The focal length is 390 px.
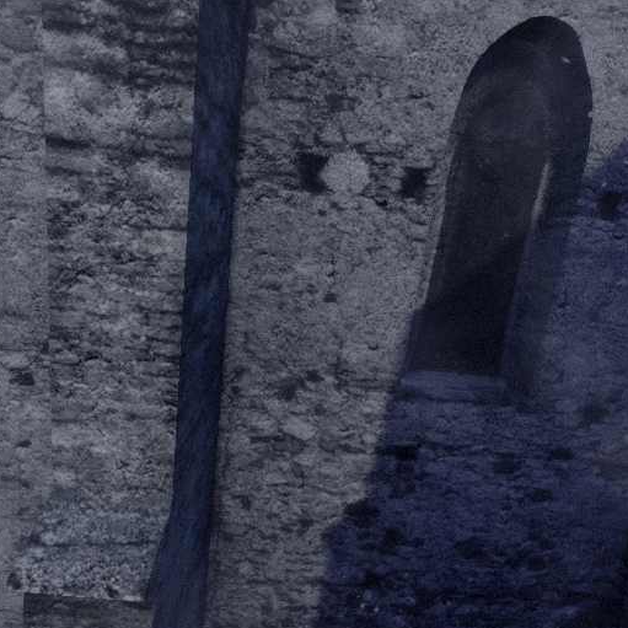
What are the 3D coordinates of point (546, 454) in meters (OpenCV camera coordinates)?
(1.95, 1.18, 3.23)

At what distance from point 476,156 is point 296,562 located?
3.73m

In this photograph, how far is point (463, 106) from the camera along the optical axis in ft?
10.1

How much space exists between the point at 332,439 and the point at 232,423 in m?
0.82

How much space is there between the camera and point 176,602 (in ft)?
7.66

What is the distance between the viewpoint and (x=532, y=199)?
126 inches

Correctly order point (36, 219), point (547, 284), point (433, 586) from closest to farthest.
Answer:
point (36, 219) < point (547, 284) < point (433, 586)

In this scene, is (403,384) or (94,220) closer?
(94,220)

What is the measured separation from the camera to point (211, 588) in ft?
11.2

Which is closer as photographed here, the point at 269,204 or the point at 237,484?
the point at 269,204

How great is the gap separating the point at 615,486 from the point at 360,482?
2196 millimetres

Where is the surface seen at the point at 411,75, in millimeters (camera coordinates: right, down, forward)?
(652, -1591, 2710)

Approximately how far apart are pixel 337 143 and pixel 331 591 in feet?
12.3

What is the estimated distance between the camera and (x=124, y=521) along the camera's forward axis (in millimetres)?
1907

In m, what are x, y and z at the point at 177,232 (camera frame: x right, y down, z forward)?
(-0.62, -0.36, 1.81)

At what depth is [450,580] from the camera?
345 cm

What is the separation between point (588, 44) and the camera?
2692 millimetres

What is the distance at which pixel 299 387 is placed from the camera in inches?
122

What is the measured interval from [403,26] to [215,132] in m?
1.52

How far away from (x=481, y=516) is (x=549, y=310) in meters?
1.86

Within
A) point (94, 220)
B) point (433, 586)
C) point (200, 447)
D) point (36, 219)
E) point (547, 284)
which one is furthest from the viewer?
point (433, 586)

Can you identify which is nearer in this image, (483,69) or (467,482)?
(483,69)

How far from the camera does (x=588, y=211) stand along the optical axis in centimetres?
289
